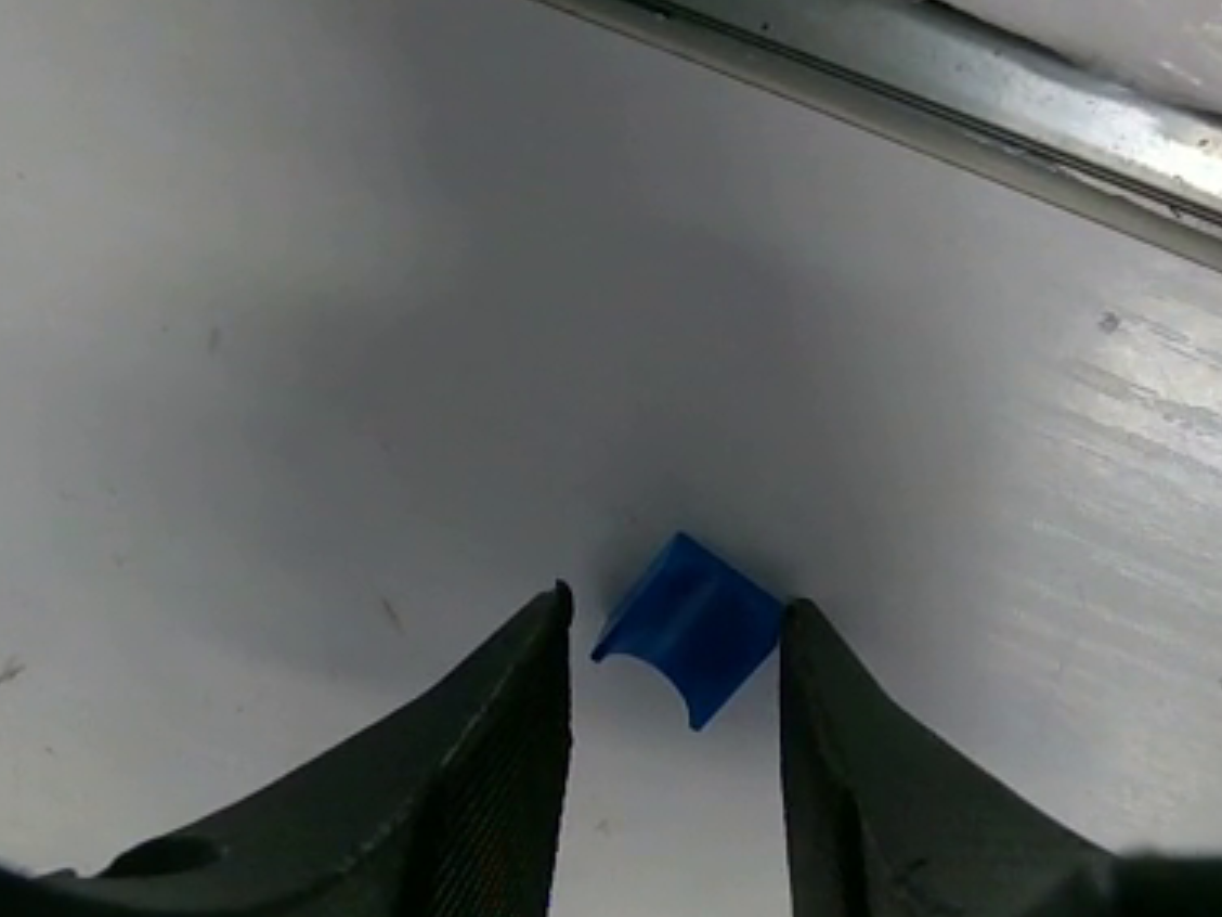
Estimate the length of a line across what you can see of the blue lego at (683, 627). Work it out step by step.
Physical size ≈ 1.7 cm
Opposite edges: (632, 591), (748, 674)
Size in the image = sqrt((748 - 632)^2 + (674 - 591)^2) = 143 px
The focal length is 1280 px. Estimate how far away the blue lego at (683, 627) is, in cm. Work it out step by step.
Depth = focal length * physical size / size in the image = 1280 * 1.7 / 143 = 15.2 cm
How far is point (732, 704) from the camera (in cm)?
15.7
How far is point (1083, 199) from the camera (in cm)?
12.7
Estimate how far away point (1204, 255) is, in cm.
12.8
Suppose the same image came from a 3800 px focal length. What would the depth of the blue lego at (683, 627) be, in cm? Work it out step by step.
Depth = focal length * physical size / size in the image = 3800 * 1.7 / 143 = 45.2 cm
